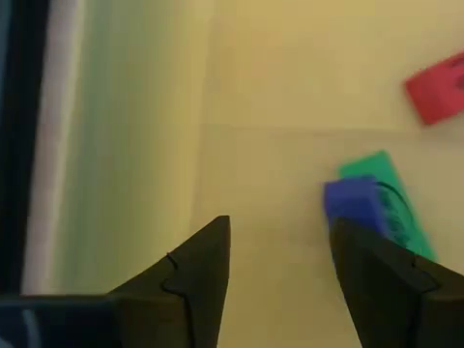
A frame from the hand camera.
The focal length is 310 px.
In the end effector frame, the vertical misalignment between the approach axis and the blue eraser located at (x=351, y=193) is 1.1 centimetres up.
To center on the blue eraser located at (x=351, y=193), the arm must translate right.
